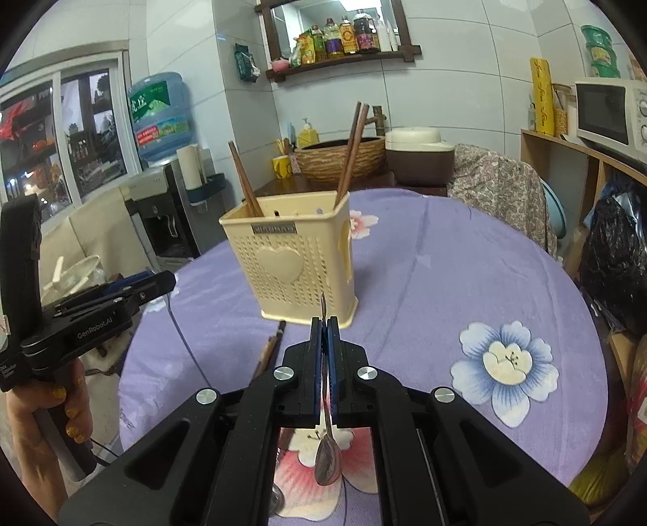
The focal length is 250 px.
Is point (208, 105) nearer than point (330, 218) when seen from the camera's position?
No

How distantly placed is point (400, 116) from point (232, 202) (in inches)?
35.40

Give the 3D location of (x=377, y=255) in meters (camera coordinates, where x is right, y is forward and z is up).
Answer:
(0.094, 0.431, 0.010)

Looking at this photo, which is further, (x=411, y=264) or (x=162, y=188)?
(x=162, y=188)

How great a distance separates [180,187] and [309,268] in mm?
837

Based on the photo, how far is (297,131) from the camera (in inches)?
46.93

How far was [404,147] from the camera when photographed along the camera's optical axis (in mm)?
667

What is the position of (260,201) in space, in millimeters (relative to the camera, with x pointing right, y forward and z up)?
(-83, 315, 79)

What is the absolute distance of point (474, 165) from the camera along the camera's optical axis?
686 millimetres

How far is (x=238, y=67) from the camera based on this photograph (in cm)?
80.5

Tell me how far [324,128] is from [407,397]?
1.30 metres

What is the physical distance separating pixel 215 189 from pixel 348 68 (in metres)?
0.85

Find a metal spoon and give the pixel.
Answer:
(328,461)

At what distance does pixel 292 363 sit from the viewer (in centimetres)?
9.1

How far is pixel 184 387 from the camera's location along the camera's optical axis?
0.25 metres

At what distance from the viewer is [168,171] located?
75.9 cm

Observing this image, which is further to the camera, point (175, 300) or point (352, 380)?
point (175, 300)

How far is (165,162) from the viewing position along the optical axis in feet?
2.51
